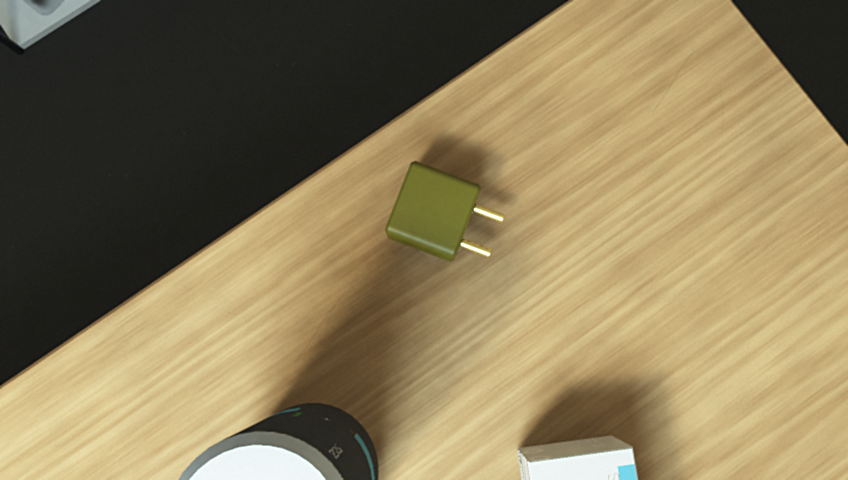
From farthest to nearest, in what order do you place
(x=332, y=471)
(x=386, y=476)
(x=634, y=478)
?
(x=386, y=476)
(x=634, y=478)
(x=332, y=471)

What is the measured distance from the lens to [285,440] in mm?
248

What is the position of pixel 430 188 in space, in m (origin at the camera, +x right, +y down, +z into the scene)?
(0.003, -0.025, 0.356)

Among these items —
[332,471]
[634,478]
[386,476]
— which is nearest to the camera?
[332,471]

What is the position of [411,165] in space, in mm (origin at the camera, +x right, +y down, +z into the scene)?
(-6, -37, 358)

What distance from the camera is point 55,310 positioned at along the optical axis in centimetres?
123.9

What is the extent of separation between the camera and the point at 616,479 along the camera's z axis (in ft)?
1.060

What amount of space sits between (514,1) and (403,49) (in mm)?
220

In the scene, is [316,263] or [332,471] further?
[316,263]

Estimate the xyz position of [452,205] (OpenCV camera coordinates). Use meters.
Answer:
(0.014, -0.017, 0.354)

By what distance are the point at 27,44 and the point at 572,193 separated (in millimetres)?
1251

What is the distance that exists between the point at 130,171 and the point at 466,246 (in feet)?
3.483

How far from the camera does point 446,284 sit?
1.229 feet

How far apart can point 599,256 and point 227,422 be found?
0.208m

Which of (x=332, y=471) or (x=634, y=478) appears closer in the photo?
(x=332, y=471)

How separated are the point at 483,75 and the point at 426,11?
38.35 inches

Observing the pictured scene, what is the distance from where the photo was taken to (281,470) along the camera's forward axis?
24.4 cm

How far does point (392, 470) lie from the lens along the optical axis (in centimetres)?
36.2

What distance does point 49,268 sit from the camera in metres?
1.249

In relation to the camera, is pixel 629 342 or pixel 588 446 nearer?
pixel 588 446

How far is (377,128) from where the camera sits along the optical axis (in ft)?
4.197

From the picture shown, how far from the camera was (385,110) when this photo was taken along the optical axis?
1.284 m

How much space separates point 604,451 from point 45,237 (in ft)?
3.907
